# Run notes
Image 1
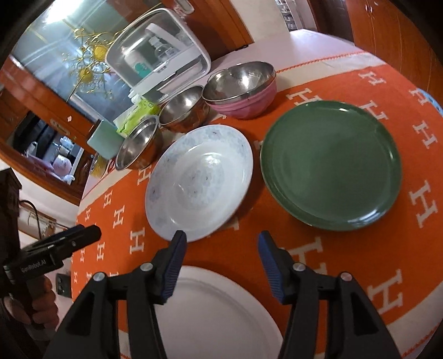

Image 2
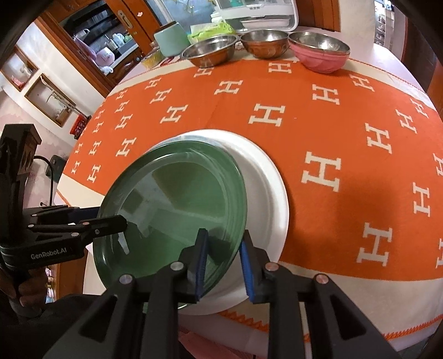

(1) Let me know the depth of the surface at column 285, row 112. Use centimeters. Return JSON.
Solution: {"estimate_cm": 21.1}
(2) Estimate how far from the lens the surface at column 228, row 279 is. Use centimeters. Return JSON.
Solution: {"estimate_cm": 14.8}
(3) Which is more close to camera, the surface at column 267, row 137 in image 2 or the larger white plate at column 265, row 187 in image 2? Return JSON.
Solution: {"estimate": "larger white plate at column 265, row 187 in image 2"}
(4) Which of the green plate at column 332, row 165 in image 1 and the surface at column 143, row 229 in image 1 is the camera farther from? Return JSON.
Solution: {"estimate": "surface at column 143, row 229 in image 1"}
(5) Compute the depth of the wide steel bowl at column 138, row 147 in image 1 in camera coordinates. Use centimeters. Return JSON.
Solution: {"estimate_cm": 37.9}
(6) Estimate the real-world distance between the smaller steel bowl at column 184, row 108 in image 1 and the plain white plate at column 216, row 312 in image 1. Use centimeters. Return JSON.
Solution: {"estimate_cm": 35.1}
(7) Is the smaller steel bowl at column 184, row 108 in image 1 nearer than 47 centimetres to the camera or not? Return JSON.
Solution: {"estimate": true}
